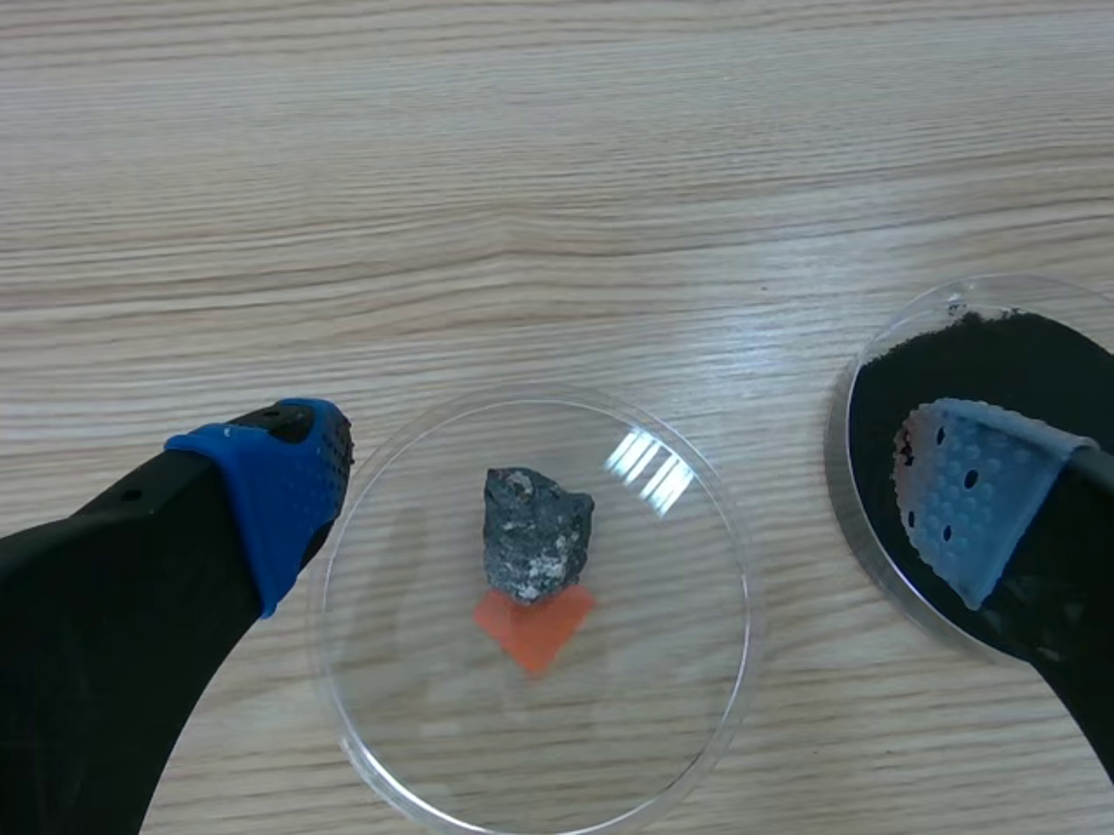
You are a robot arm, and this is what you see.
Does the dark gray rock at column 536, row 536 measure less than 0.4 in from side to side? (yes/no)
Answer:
No.
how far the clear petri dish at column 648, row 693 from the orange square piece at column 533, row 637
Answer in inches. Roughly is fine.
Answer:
Close to 1 in.
